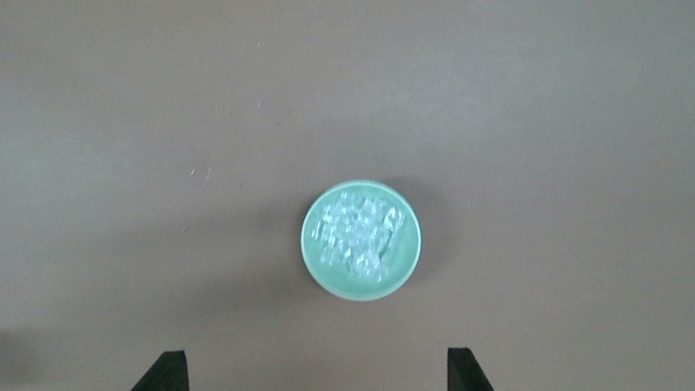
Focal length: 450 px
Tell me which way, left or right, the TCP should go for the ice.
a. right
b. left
a
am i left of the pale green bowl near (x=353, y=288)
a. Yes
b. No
a
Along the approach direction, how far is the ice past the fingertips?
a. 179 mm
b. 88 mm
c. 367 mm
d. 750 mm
c
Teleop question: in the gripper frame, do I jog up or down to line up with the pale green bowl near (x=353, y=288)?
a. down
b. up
a
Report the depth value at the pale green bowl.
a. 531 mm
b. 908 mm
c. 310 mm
a
